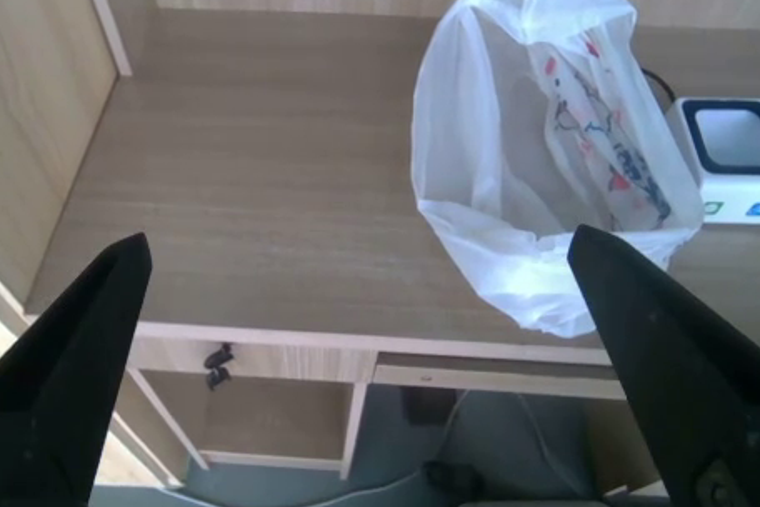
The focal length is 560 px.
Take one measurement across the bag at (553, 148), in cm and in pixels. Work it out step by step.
True size ≈ 20.7 cm
Edges: (416, 197), (660, 111)
Size in pixels = √((660 − 416)² + (197 − 111)²) = 259 px
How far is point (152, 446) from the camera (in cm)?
84.1
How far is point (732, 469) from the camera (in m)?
0.080
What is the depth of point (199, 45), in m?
0.671
